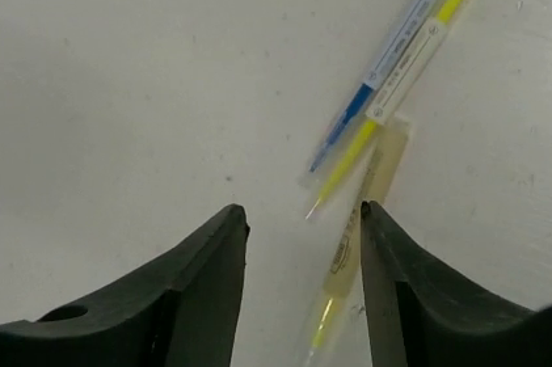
Which is it in the photo: is the yellow pen at (455,0) up or down from the blue pen at (388,64)?
up
Does a leftward translation of the gripper move it away from the yellow pen at (455,0)? (yes/no)
yes
Give the horizontal direction the blue pen at (388,64) has to move in to be centred in the image.
left
